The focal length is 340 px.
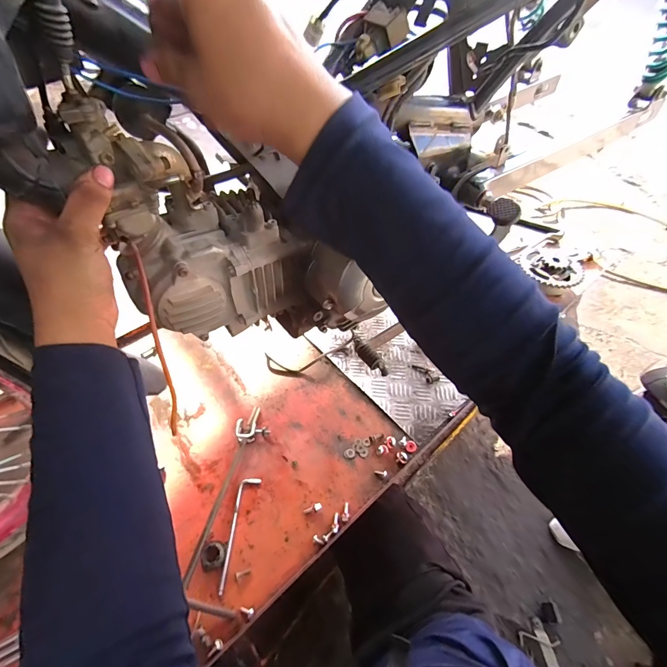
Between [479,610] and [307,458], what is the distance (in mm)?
361

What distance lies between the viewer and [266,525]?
0.513m

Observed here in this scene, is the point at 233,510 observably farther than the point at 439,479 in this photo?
No

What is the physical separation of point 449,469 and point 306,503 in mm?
572

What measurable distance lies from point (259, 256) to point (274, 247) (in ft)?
0.067

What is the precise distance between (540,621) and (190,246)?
101.1 centimetres

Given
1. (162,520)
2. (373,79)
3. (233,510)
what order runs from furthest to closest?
1. (233,510)
2. (373,79)
3. (162,520)

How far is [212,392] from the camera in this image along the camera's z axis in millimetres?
657

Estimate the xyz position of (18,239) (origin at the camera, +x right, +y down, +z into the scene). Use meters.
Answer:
(-0.223, -0.067, 0.241)

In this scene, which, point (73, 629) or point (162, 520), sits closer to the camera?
point (73, 629)

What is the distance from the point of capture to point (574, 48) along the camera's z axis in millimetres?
649

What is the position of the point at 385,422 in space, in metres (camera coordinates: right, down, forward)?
(0.093, 0.160, 0.608)

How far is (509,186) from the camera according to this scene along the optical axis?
1.233 m

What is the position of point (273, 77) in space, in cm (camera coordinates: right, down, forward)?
(-3.1, -13.0, 17.2)

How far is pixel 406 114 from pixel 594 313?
1.329 m

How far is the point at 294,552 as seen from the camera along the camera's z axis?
1.600ft

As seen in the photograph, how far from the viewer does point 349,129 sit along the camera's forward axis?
0.179 metres

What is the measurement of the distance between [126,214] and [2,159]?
7.4 centimetres

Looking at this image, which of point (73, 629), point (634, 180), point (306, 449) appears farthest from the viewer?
point (634, 180)

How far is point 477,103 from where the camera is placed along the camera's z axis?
1.490 feet

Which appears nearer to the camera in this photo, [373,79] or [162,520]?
[162,520]

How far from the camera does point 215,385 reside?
2.184ft

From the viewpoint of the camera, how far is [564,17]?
0.365m
